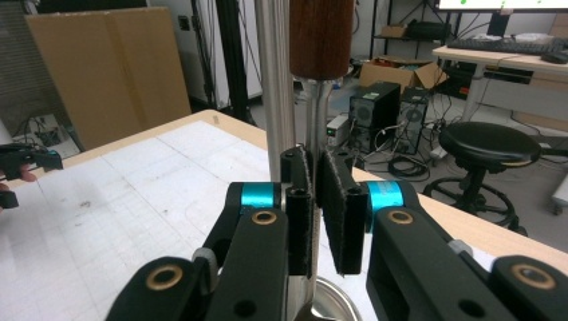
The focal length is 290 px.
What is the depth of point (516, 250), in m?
0.391
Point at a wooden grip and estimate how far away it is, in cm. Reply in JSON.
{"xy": [320, 16], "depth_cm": 8.2}
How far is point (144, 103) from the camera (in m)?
2.020
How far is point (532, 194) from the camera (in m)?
1.544
